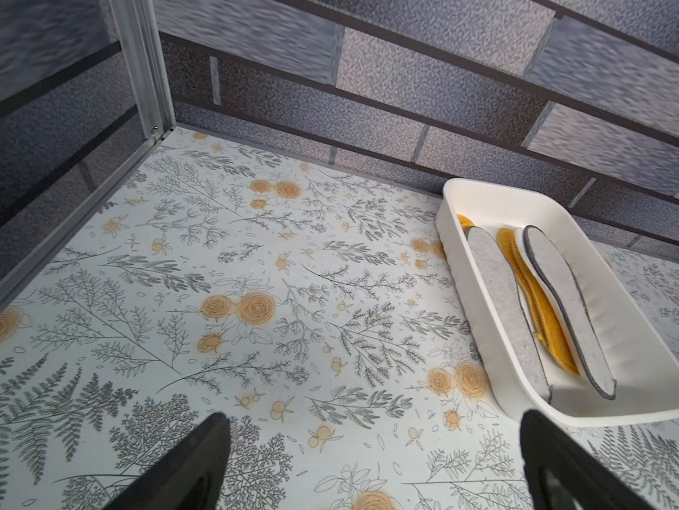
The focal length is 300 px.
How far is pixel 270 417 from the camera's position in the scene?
0.929 ft

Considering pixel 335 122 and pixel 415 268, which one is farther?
pixel 335 122

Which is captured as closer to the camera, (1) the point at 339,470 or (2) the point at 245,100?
(1) the point at 339,470

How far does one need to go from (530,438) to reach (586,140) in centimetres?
61.1

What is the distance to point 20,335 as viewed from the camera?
11.51 inches

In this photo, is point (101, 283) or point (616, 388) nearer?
point (101, 283)

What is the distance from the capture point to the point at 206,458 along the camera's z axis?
0.296 ft

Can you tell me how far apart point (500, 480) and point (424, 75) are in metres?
0.495

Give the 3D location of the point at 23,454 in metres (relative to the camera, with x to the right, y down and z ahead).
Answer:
(-0.228, 0.135, 0.244)

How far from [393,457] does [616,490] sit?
260 mm

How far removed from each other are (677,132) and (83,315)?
34.68 inches

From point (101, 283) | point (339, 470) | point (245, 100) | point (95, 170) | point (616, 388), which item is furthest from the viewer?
point (245, 100)

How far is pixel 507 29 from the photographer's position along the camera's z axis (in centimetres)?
39.6

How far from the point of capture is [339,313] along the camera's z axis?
362 millimetres

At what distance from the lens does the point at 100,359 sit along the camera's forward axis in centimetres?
29.0

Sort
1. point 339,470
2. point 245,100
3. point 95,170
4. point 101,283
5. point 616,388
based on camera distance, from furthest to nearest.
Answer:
point 245,100 → point 95,170 → point 616,388 → point 101,283 → point 339,470

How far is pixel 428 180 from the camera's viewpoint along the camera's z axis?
56.9cm

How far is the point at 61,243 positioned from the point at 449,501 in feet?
1.568

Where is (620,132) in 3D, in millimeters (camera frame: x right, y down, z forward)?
(492, -200, 471)

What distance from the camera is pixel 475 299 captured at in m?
0.356

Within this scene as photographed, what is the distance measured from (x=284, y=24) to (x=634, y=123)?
1.924 feet

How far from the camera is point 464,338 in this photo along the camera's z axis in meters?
0.371

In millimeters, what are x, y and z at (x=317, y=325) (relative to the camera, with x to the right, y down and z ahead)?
(-23, 76, 347)
